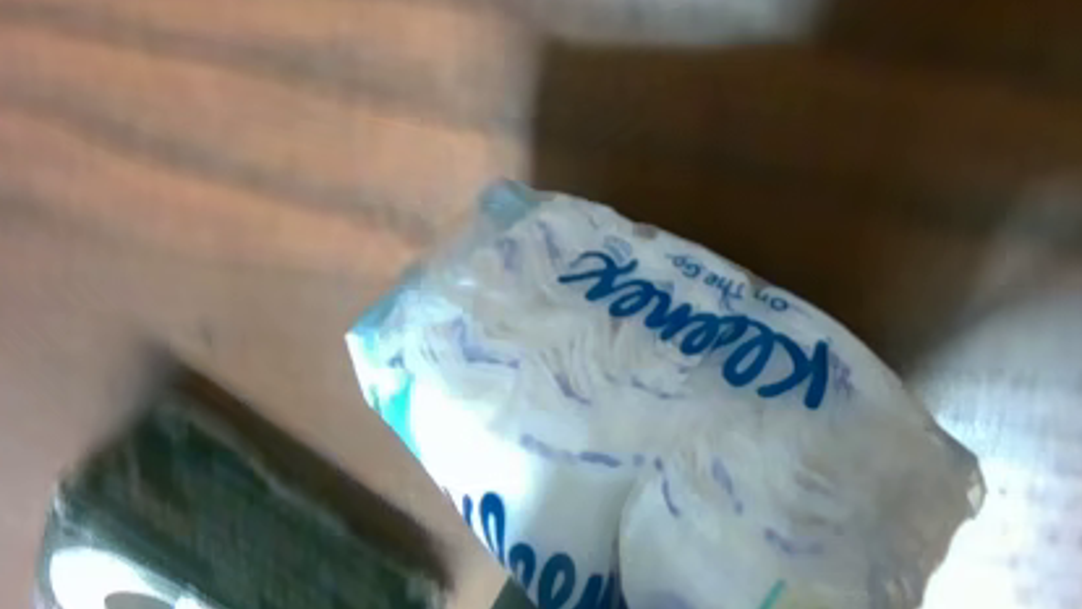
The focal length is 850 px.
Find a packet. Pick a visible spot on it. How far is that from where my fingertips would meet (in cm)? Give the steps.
Where the fingertips would meet: at (662, 561), depth ≈ 9.5 cm
Packet: at (691, 463), depth ≈ 6.4 cm
Ahead = object depth − fingertip depth = 6.4 − 9.5 = -3.1 cm
Right of the fingertips ≈ 0.2 cm
Down from the fingertips ≈ -1.9 cm
Total distance = √(ahead² + right² + down²) = √((-3.1)² + 0.2² + (-1.9)²) = 3.6 cm
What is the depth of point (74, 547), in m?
0.136
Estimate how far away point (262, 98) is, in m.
0.096
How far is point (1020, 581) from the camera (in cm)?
10.2
